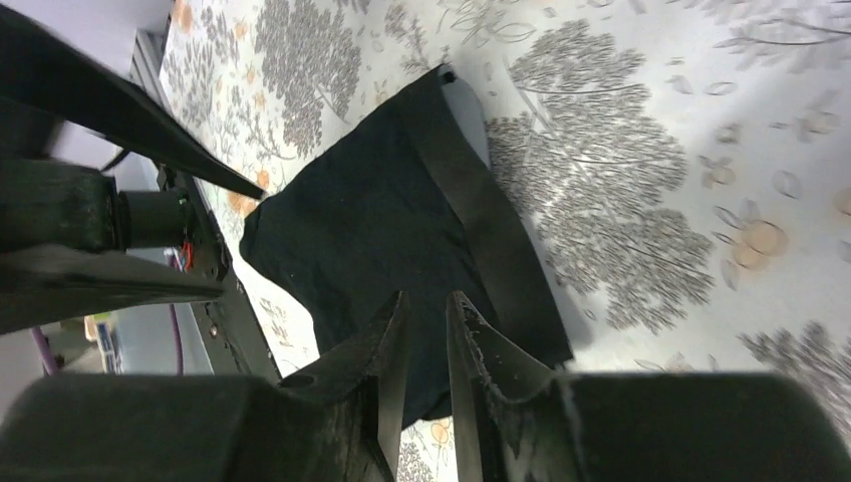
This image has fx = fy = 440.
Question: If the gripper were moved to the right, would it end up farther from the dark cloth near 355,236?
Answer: yes

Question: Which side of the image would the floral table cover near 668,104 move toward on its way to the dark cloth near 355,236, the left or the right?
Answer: left

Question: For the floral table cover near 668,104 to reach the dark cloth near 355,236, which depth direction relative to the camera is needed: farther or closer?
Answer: farther

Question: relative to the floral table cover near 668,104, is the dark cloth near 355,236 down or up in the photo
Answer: down

